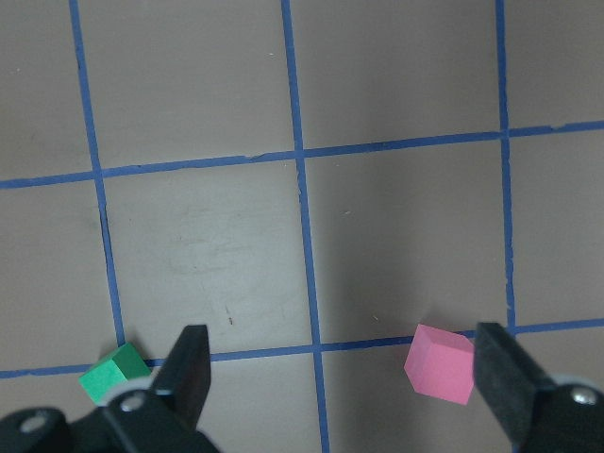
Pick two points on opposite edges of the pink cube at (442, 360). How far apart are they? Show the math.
Real span ≈ 7.5 cm
Edge pixels: (433, 396), (450, 332)
Apparent span = √((450 − 433)² + (396 − 332)²) = 66 px
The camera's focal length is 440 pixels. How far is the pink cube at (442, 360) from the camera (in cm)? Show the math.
Distance from the camera = focal length × real span / apparent span = 440 × 7.5 / 66 = 50.0 cm
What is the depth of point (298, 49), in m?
0.496
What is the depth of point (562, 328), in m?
0.533
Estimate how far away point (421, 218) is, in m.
0.518
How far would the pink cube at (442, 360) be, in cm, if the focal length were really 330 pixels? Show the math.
Distance from the camera = focal length × real span / apparent span = 330 × 7.5 / 66 = 37.5 cm
